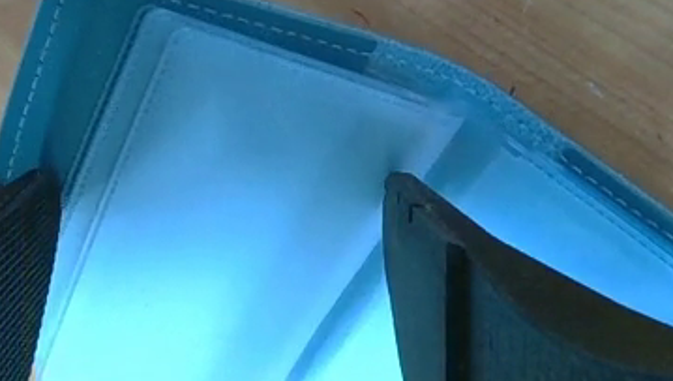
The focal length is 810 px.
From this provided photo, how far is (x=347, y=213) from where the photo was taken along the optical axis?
157 mm

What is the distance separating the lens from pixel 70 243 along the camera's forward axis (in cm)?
15.0

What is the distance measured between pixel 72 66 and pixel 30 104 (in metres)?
0.010

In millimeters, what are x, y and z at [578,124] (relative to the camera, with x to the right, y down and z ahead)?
(44, -12, 152)

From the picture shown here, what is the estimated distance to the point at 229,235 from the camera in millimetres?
156

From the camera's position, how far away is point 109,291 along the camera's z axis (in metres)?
0.159

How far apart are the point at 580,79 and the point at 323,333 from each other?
0.076 meters

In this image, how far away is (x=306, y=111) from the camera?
0.142 meters

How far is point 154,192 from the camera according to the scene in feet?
0.482

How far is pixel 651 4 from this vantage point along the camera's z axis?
139 millimetres

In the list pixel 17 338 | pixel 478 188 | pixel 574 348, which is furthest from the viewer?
pixel 478 188

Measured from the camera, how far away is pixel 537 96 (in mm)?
153

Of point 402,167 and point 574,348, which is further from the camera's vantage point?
point 402,167

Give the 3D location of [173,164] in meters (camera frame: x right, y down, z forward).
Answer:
(-0.030, -0.005, 0.144)

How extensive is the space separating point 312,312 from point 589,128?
0.216ft

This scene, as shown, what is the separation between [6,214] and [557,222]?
3.68 inches

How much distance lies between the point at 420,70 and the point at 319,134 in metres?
0.021

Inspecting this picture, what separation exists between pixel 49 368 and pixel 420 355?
0.086 meters

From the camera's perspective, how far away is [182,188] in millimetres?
147

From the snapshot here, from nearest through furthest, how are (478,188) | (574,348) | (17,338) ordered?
(574,348), (17,338), (478,188)

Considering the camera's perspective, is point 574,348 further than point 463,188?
No

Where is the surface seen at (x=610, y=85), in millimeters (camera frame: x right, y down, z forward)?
(48, -19, 147)
